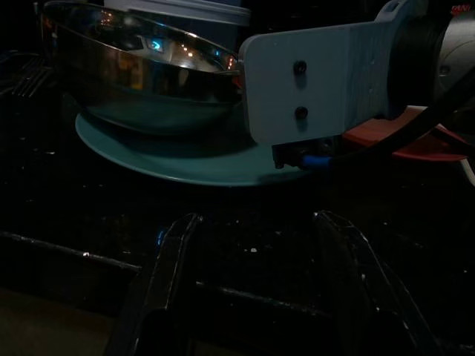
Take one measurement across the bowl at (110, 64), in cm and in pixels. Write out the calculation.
Actual span ≈ 13.2 cm
Edge pixels: (45, 42), (231, 105)
Span in pixels = √((231 - 45)² + (105 - 42)²) = 196 px
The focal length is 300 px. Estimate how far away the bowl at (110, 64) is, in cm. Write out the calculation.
Depth = focal length × actual span / span in pixels = 300 × 13.2 / 196 = 20.2 cm
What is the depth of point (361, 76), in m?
0.14
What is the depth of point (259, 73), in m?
0.13
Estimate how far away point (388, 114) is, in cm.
17.6
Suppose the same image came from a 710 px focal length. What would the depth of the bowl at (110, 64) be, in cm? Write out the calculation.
Depth = focal length × actual span / span in pixels = 710 × 13.2 / 196 = 47.8 cm
